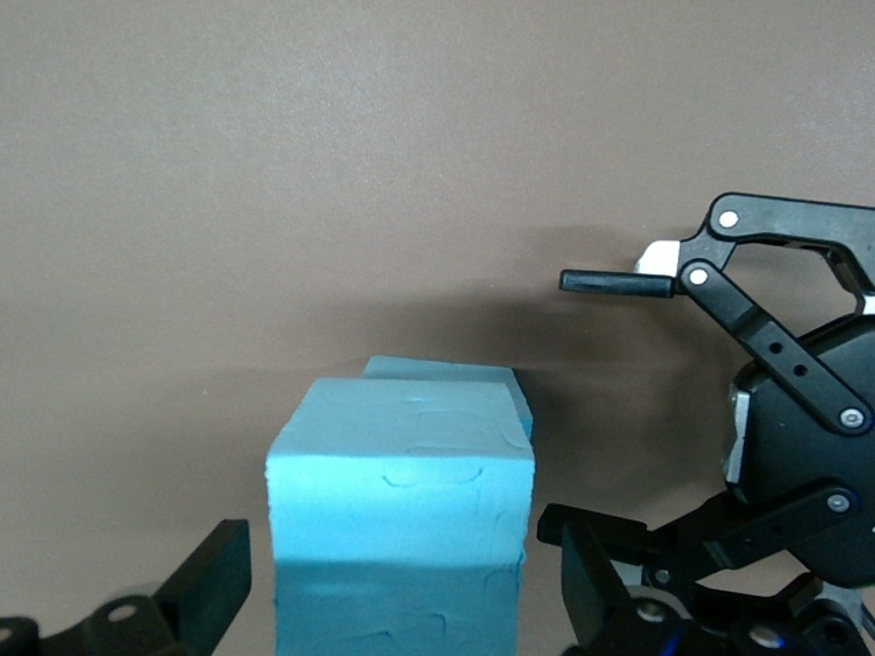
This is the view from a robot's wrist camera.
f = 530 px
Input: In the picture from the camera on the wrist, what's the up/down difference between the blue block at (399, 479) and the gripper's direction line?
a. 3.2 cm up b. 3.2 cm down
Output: a
